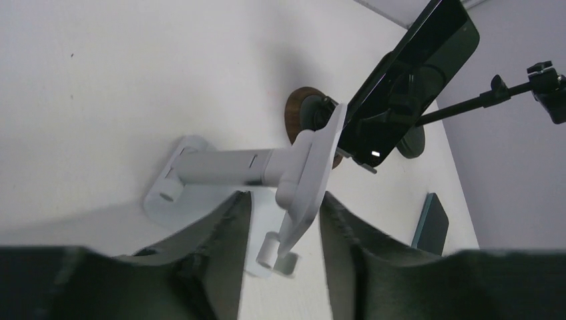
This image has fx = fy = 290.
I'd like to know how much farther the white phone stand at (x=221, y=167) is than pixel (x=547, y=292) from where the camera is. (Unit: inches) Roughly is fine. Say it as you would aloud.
Five inches

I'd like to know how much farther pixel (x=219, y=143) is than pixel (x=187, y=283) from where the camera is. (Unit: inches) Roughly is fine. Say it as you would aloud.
Six inches

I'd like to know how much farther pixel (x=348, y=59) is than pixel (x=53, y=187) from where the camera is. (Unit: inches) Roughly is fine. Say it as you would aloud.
Ten inches

